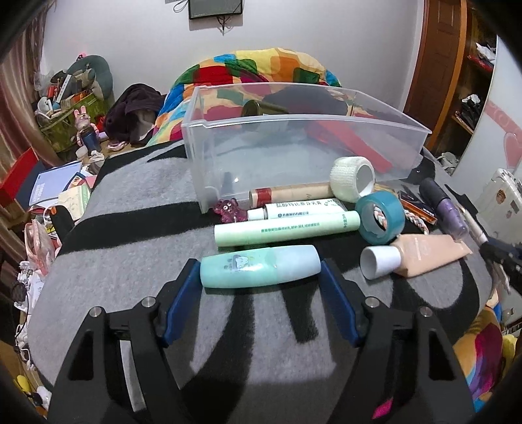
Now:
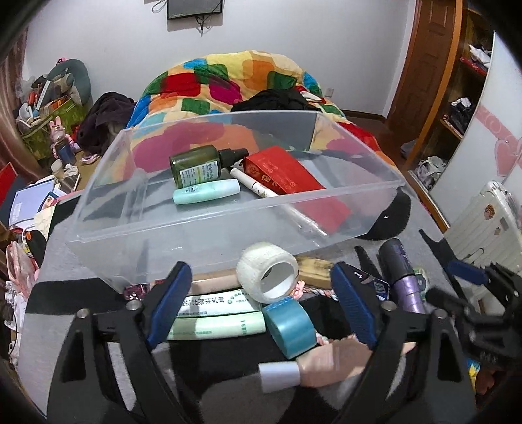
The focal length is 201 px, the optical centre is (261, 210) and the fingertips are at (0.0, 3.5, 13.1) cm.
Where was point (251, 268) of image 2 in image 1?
[347, 167]
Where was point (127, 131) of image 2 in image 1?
[201, 87]
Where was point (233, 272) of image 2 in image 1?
[323, 185]
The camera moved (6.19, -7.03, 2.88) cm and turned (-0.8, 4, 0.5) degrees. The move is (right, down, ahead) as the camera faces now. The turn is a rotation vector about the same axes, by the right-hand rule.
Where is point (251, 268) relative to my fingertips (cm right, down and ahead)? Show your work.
Same point in image 1: (347, 167)
Lens distortion: small
Without the rotation = (347, 167) rotated by (0.8, -4, -0.5) degrees = (331, 165)
Parallax in y = 165 − 268 = -103 px
Pixels from centre = 165 − 210 = -45 px
Depth = (focal length × move down − pixels from centre × move ahead) / parallax = (201 × (-7.03) − (-45) × 2.88) / (-103) = (-1413.03 − (-129.6)) / (-103) = -1283.43 / (-103) = 12.5 cm
Right of the camera = (x − centre x) × depth / focal length = (251 − 261) × 12.5 / 201 = -0.6 cm
Down from the camera = (y − centre y) × depth / focal length = (268 − 210) × 12.5 / 201 = 3.6 cm
From the fingertips = (right, down, depth) − fingertips = (-0.6, 3.6, 12.5) − (0.0, 3.5, 13.1) = (-0.6, 0.1, -0.6) cm
Would the fingertips close on that exact spot? yes
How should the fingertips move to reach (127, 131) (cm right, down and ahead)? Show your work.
Same point in image 1: (201, 87)
Lens distortion: too large to triangulate
Estimated depth ≈ 18.0 cm
Right of the camera ≈ -15.4 cm
Down from the camera ≈ -9.1 cm
From the fingertips = (right, down, depth) − fingertips = (-15.4, -9.1, 18.0) − (0.0, 3.5, 13.1) = (-15.4, -12.6, 4.9) cm
Would the fingertips close on that exact spot? no
